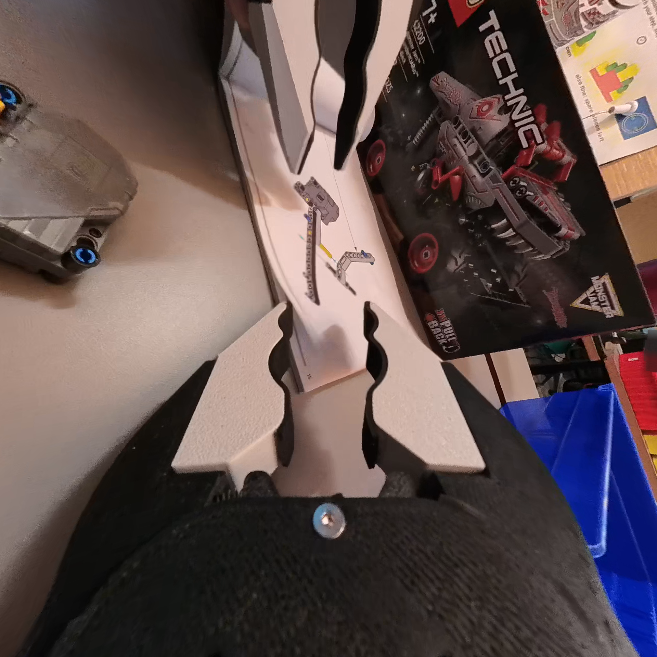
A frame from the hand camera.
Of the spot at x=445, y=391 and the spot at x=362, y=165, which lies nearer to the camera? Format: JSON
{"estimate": "spot at x=445, y=391"}
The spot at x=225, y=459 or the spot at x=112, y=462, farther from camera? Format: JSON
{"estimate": "spot at x=112, y=462"}
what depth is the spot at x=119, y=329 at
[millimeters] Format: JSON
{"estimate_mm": 107}
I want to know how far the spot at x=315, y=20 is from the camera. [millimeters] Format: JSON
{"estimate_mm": 108}
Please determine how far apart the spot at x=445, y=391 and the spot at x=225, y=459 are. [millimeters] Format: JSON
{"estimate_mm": 62}
